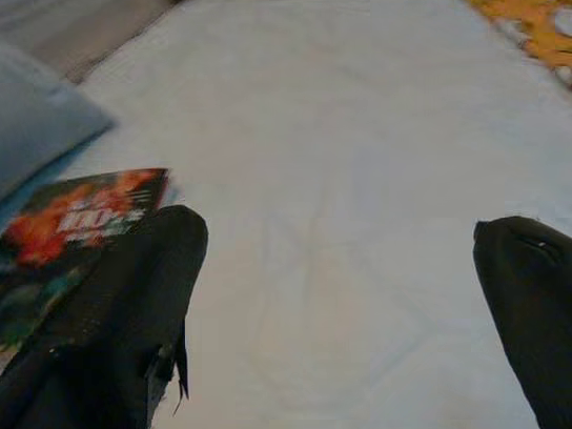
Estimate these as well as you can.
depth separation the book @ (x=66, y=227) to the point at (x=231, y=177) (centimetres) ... 6.1
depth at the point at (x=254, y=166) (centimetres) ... 47.0
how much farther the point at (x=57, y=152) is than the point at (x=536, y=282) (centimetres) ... 42.2
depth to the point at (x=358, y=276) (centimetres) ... 34.0
